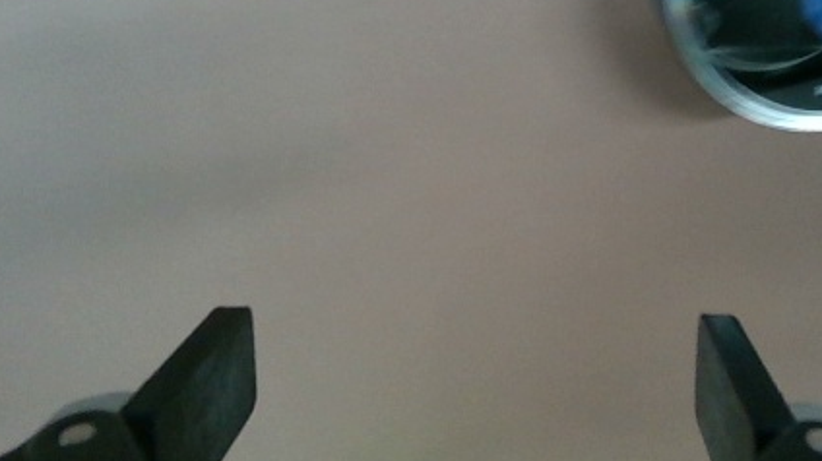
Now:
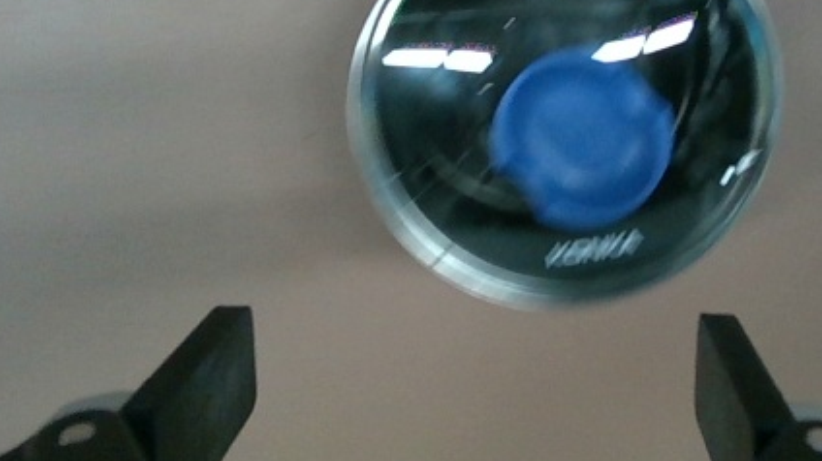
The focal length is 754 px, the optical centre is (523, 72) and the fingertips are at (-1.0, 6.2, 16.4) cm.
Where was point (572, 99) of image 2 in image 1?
out of view
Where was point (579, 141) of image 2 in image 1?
out of view
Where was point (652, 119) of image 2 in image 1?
out of view
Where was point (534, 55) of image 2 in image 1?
out of view
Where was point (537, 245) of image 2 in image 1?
[805, 87]
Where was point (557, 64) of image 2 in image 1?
out of view
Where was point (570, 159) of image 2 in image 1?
out of view
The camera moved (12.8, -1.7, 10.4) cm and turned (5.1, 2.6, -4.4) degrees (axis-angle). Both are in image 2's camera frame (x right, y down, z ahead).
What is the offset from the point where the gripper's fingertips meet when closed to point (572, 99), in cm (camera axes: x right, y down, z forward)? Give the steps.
Same point in image 1: out of view, so can't triangulate
Estimated depth ≈ 25.8 cm
Right of the camera = (x − centre x) × depth / focal length = (572 − 523) × 25.8 / 754 = 1.7 cm
Down from the camera = (y − centre y) × depth / focal length = (99 − 72) × 25.8 / 754 = 0.9 cm
Offset = (right, down, depth) − fingertips = (1.7, 0.9, 25.8) − (-1.0, 6.2, 16.4) = (2.7, -5.3, 9.4) cm
If I closed now, would that point be between the fingertips? no
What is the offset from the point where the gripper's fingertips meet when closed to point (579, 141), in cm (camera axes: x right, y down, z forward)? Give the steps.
Same point in image 1: out of view, so can't triangulate
Estimated depth ≈ 25.8 cm
Right of the camera = (x − centre x) × depth / focal length = (579 − 523) × 25.8 / 754 = 1.9 cm
Down from the camera = (y − centre y) × depth / focal length = (141 − 72) × 25.8 / 754 = 2.4 cm
Offset = (right, down, depth) − fingertips = (1.9, 2.4, 25.8) − (-1.0, 6.2, 16.4) = (2.9, -3.8, 9.4) cm
If I closed now, would that point be between the fingertips? no
